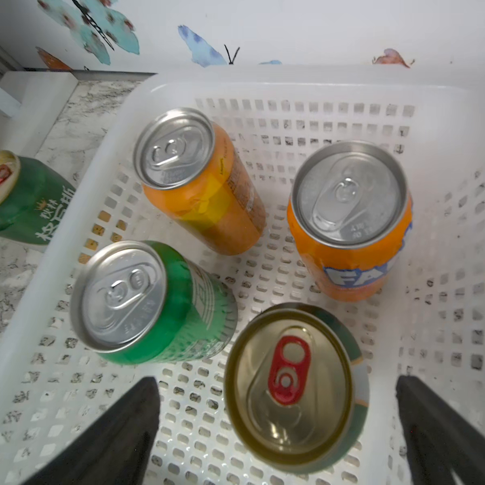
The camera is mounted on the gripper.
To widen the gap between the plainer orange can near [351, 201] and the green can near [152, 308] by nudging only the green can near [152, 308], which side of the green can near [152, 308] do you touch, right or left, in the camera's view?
right
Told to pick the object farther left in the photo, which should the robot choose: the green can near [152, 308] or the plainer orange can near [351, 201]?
the green can
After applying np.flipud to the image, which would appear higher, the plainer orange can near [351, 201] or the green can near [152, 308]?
the green can
